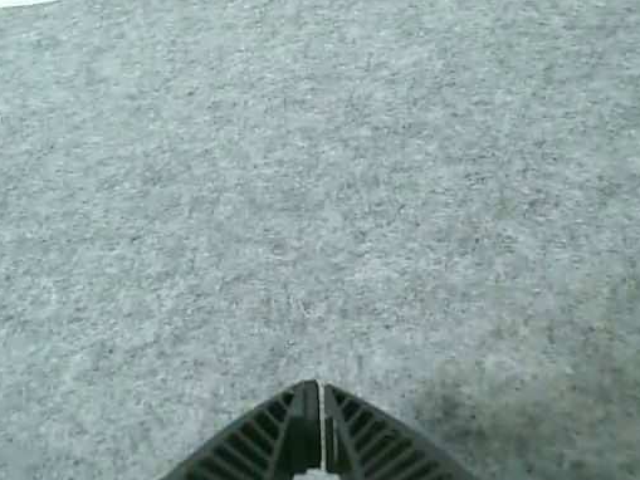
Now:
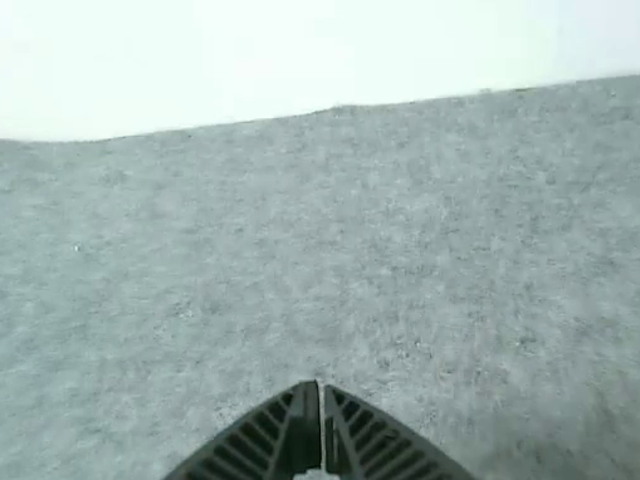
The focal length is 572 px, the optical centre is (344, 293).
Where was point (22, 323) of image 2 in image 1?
out of view
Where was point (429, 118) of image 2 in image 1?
out of view
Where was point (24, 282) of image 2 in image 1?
out of view
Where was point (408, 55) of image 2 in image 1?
out of view
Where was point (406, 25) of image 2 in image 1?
out of view
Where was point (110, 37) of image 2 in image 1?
out of view
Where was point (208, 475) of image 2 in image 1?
on the gripper
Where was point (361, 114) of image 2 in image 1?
out of view
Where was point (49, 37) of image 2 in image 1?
out of view
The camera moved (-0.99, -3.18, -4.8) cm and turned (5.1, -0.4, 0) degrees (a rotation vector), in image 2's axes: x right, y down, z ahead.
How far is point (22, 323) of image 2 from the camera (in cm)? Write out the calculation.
Match in image 1: out of view, so can't triangulate
Estimated depth ≈ 29.3 cm
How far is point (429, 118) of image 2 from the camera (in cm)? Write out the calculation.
Match in image 1: out of view, so can't triangulate
Estimated depth ≈ 34.9 cm
